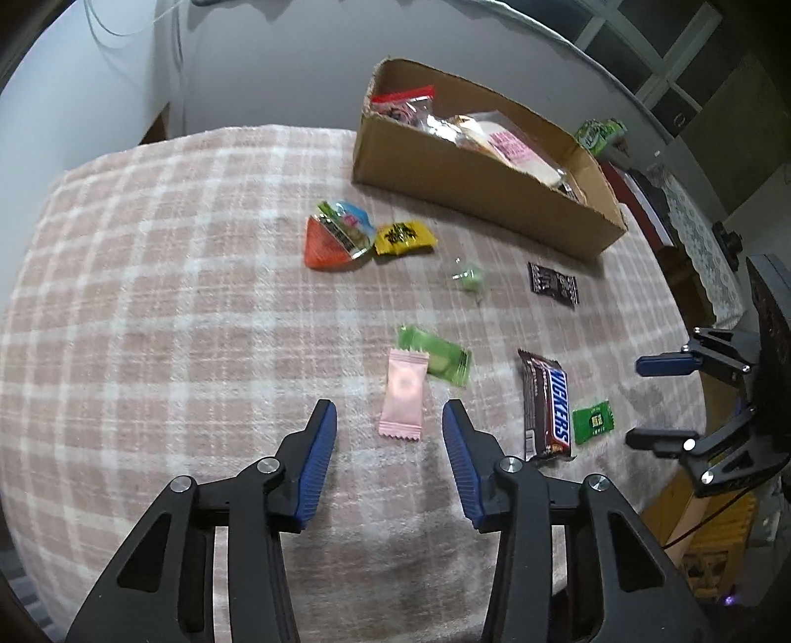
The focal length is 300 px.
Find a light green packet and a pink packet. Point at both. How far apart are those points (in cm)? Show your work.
Light green packet: pixel (435, 354), depth ≈ 17.6 cm
Pink packet: pixel (403, 396), depth ≈ 15.9 cm
Offset in the image plane ≈ 2.9 cm
Depth offset = 17.6 - 15.9 = 1.7 cm
Distance = √(offset in the image plane² + depth offset²) = √(2.9² + 1.7²) = 3.4 cm
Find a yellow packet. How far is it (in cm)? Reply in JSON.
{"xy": [403, 238], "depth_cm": 19.4}
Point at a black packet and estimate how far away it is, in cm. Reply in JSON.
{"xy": [552, 290], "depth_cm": 22.1}
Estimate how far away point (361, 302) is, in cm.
17.8
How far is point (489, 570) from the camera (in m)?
0.130
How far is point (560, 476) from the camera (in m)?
0.166
